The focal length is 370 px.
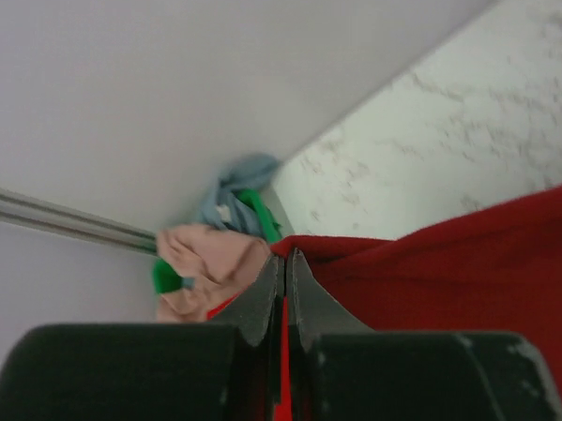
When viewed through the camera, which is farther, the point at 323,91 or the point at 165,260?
the point at 165,260

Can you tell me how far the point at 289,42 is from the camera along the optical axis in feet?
1.497

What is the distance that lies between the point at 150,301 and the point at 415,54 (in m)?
0.571

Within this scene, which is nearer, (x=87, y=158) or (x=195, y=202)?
(x=87, y=158)

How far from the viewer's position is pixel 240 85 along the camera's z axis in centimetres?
48.1

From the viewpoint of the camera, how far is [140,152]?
1.673ft

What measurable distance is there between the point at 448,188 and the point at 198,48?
358 millimetres

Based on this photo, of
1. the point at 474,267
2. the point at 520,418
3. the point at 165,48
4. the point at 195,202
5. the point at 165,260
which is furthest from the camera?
the point at 195,202

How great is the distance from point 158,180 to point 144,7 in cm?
25.7

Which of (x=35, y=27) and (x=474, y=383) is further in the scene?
(x=35, y=27)

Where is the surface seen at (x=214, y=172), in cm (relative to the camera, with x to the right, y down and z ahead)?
(-10.7, -6.1, 59.8)

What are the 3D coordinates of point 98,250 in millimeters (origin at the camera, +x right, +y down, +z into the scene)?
(-287, 63, 580)

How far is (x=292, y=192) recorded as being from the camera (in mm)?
616

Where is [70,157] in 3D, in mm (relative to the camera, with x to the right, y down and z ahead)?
(-269, -69, 475)

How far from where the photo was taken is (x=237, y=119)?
0.526 meters

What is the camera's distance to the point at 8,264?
45.4 cm

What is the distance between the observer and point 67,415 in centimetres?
3.0

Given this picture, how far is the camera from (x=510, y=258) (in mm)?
220

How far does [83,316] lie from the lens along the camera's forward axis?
1.627ft

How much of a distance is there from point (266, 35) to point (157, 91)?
14.8 cm

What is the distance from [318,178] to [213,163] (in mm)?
169

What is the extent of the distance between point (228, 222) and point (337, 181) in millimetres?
182

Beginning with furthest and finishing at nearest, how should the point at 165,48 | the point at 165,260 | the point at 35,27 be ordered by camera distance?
the point at 165,260 → the point at 165,48 → the point at 35,27
